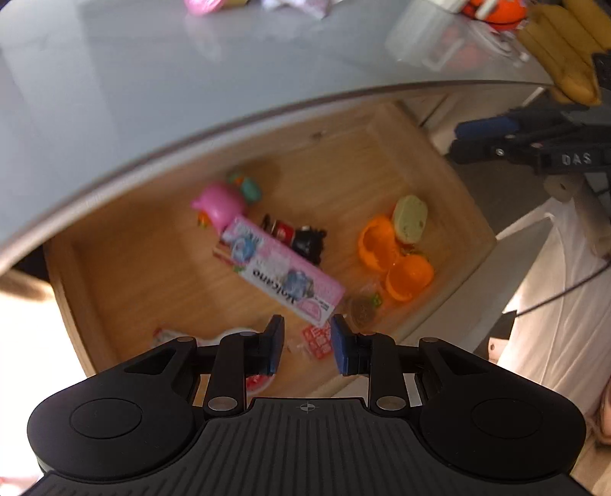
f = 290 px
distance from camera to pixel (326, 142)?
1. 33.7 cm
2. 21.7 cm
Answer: 1. 33.7 cm
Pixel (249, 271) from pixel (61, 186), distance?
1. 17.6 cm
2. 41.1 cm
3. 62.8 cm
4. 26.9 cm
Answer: 1. 17.6 cm
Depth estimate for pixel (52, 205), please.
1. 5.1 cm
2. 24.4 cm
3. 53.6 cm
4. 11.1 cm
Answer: 4. 11.1 cm
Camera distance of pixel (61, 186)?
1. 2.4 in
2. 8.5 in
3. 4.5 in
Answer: 3. 4.5 in
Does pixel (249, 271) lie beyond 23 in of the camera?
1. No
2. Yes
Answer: 1. No
